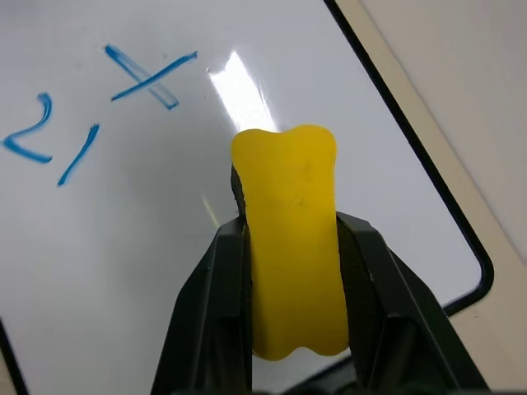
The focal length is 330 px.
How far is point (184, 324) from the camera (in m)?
0.062
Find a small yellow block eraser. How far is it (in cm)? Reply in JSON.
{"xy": [284, 169], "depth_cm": 9.1}
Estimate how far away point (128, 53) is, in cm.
14.4
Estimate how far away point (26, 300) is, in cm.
13.2
